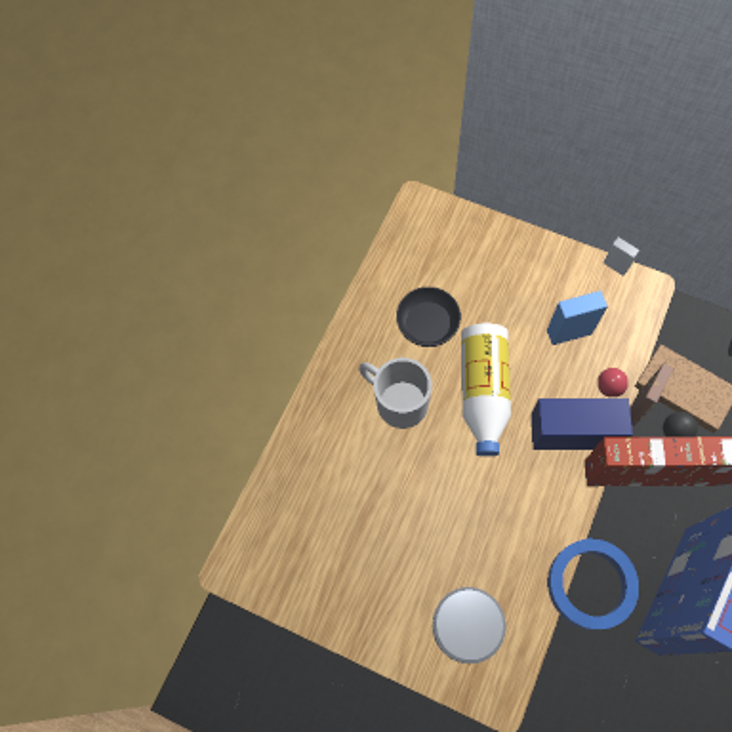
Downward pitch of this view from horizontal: 68°
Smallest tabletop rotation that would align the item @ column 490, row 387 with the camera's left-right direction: 88°
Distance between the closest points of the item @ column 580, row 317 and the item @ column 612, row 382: 2.3 in
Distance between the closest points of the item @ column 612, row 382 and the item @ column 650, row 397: 0.6 in
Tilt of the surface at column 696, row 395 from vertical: 90°
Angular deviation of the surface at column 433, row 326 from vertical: 90°
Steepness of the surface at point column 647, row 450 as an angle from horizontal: 0°
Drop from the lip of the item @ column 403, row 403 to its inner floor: 2.9 in
